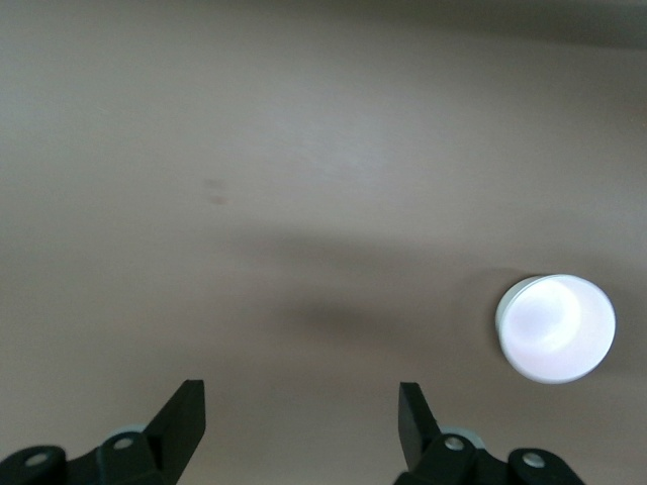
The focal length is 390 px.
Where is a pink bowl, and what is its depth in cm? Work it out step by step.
Position in the image: (557, 327)
Endpoints: (500, 342), (614, 314)
Size in pixels = √((614 - 500)² + (342 - 314)²) = 117 px
Actual size ≈ 13.5 cm
Distance from the camera = focal length · actual size / size in pixels = 390 · 13.5 / 117 = 45.0 cm
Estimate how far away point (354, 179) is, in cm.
45.5
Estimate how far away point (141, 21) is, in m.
0.436
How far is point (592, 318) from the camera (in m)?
0.450
